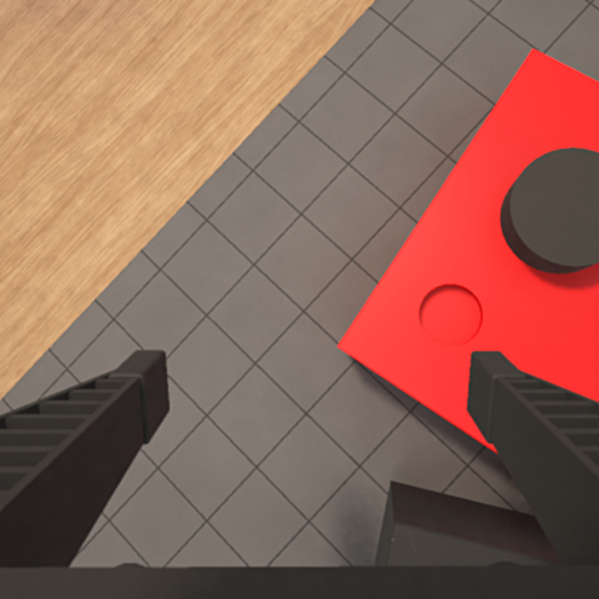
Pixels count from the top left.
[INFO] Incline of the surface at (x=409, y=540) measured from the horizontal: 0 deg
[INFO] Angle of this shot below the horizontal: 78 deg
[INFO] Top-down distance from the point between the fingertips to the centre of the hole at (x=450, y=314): 5.4 centimeters
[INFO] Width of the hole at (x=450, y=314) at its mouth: 2.9 centimeters
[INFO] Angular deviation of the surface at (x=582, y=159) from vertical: 90 deg
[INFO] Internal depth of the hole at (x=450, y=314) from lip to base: 0.6 centimeters
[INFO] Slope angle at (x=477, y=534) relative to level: 90 deg
